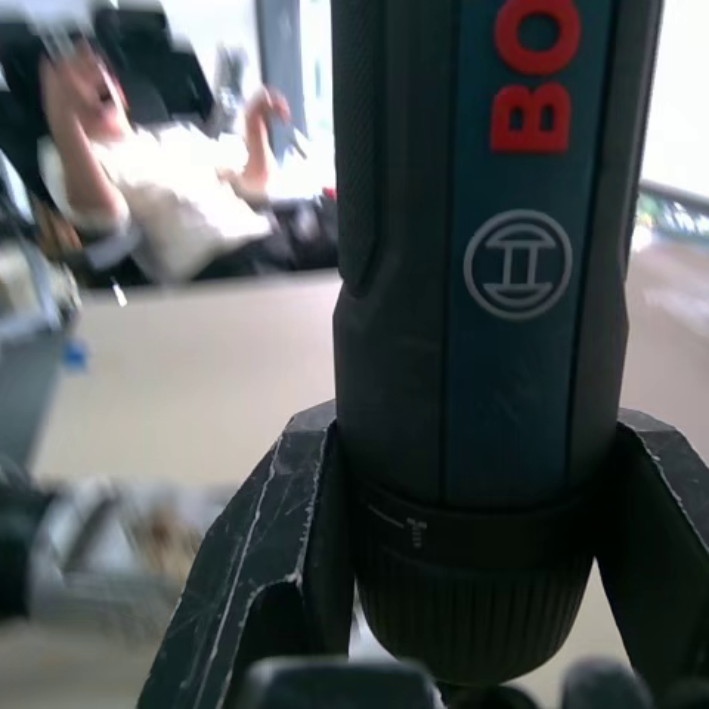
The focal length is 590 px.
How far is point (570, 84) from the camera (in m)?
0.06
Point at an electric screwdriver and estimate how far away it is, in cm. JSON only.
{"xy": [491, 117], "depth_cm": 5.7}
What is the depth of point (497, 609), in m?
0.08
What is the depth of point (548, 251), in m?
0.06
